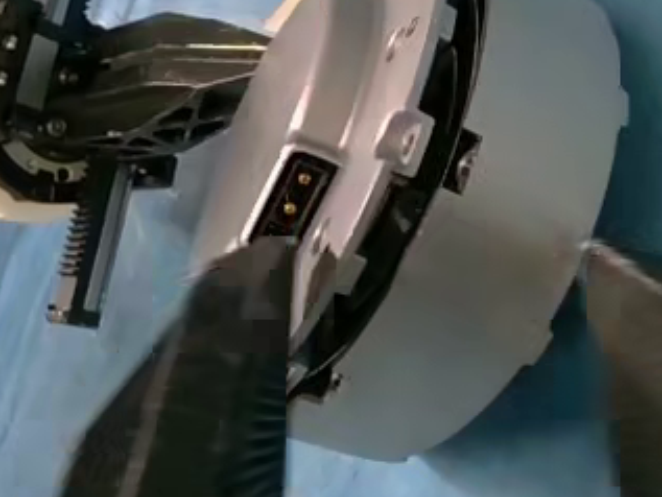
Distance of point x=393, y=5 from the lens? Tell me briefly. Somewhere near 12.2 cm.
Distance of point x=443, y=404 from the lens? Tell me briefly. Somewhere near 12.0 cm.
Distance of point x=201, y=3 from the lens? Tell me briefly. Somewhere near 34.5 cm.
Distance of the housing @ x=498, y=186 from the lens? Tell me briefly. Somewhere near 10.6 cm.
Distance of point x=420, y=339 from the lens? Tell me briefly. Somewhere near 11.2 cm.
Distance of point x=7, y=351 from the lens? Tell me briefly. Somewhere near 46.5 cm.
What is the direct line distance between point x=7, y=351 and point x=612, y=128? Tell me briefly. approx 42.0 cm
